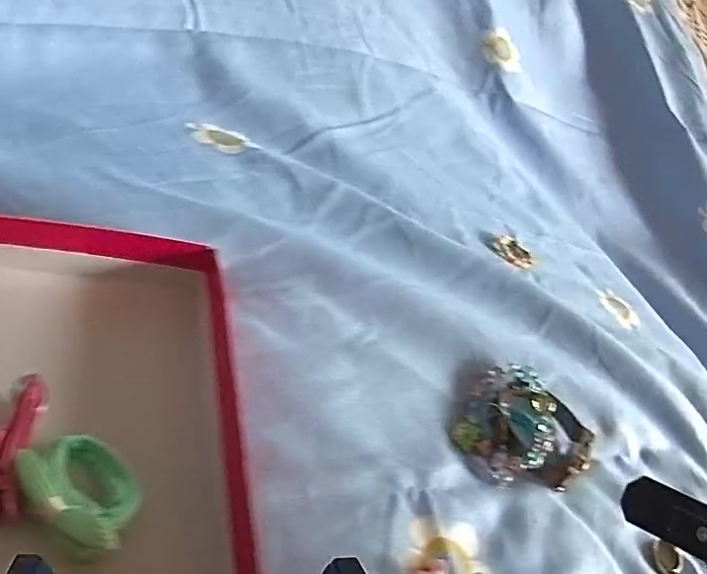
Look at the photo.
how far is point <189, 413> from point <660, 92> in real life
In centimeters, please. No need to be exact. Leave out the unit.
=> 69
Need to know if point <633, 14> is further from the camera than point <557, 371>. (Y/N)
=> Y
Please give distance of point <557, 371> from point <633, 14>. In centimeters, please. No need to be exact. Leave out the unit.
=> 58
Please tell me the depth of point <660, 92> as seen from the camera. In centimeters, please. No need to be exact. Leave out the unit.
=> 66
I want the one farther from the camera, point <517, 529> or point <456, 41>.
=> point <456, 41>
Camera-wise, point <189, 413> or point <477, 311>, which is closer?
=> point <189, 413>
